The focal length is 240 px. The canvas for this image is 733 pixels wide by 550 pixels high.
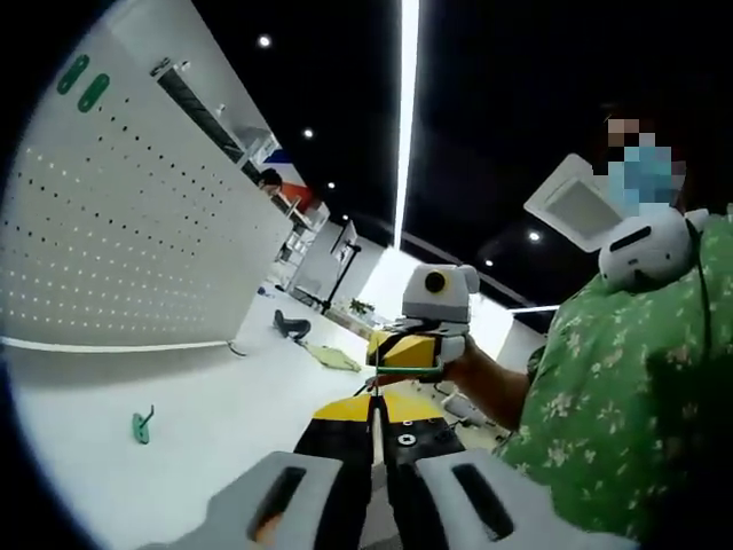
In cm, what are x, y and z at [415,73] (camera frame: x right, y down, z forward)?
(29.9, -146.9, 123.8)

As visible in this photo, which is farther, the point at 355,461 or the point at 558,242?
the point at 558,242

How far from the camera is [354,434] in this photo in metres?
0.069

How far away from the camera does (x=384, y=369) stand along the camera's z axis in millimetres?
139

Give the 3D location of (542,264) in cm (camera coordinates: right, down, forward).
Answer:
(281.8, -26.9, 331.7)

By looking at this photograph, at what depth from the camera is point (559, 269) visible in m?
3.147

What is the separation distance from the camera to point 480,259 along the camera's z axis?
14.678 feet

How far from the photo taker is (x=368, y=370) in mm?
1103

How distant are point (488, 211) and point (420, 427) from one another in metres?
3.534

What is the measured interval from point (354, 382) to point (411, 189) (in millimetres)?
3351

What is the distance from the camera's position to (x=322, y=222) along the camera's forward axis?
5.205 meters

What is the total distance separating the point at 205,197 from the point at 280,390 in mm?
441

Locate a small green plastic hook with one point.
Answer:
(140, 427)

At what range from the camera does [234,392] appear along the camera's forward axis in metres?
0.378

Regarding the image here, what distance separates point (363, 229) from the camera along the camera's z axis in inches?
241.29

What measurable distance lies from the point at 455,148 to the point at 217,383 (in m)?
2.854

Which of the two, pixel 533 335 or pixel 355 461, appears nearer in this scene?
pixel 355 461

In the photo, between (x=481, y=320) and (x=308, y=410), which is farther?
(x=481, y=320)
